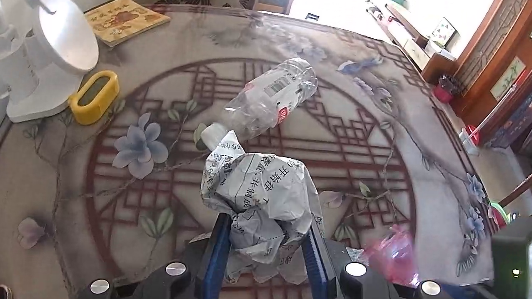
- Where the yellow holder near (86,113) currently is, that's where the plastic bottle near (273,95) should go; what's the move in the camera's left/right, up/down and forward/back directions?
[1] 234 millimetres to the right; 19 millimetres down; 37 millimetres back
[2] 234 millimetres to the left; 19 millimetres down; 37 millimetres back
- 2
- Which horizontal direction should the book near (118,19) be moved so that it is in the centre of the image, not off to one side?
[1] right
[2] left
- 1
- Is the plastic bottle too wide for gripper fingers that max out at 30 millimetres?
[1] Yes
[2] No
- 1
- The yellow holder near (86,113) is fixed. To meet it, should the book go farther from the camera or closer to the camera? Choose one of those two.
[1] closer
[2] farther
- 1
